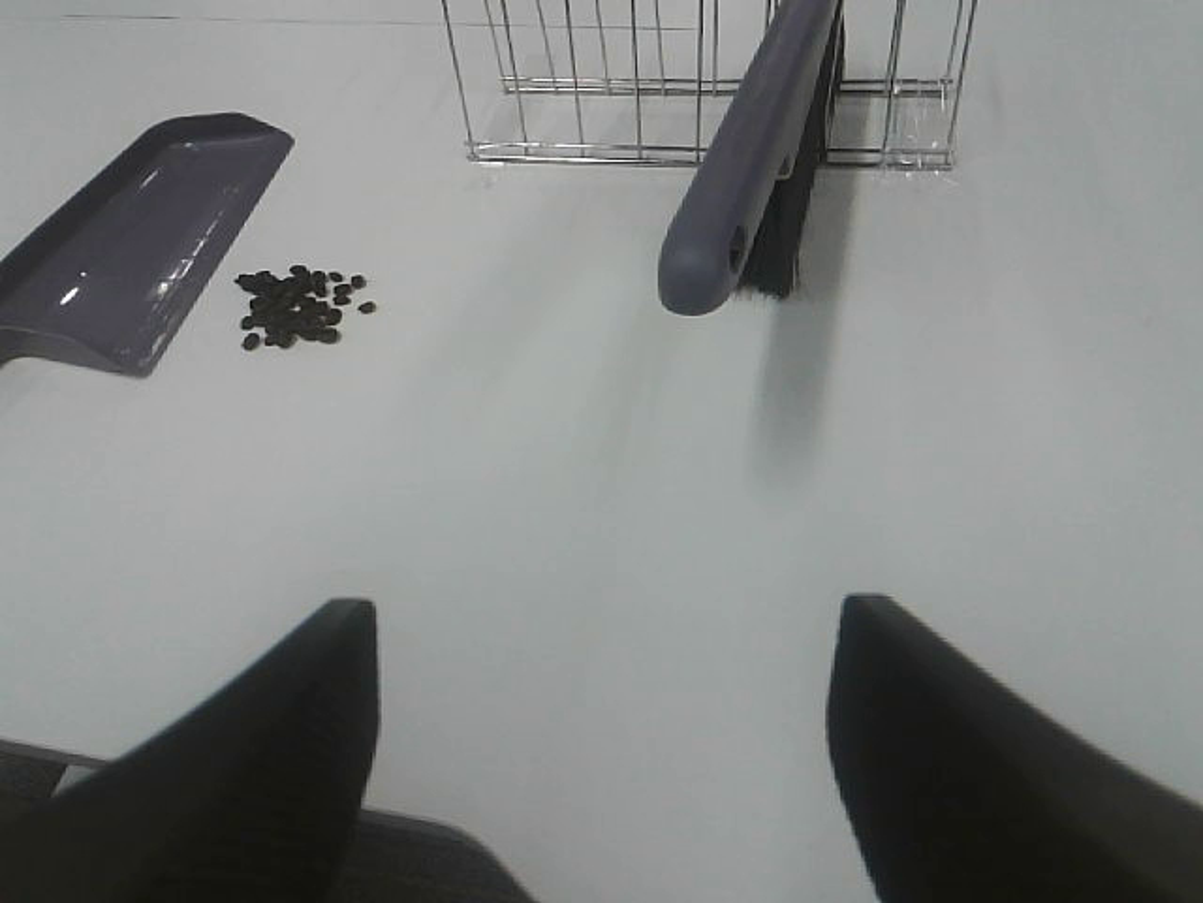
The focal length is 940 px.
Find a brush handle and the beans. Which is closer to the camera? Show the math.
Brush handle: at (741, 160), depth: about 36.1 cm
Beans: at (297, 309), depth: about 52.3 cm
Compare the depths: 36.1 < 52.3
Closer to the camera: brush handle
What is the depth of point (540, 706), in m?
0.363
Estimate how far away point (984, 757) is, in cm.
8.1
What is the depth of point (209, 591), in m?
0.411
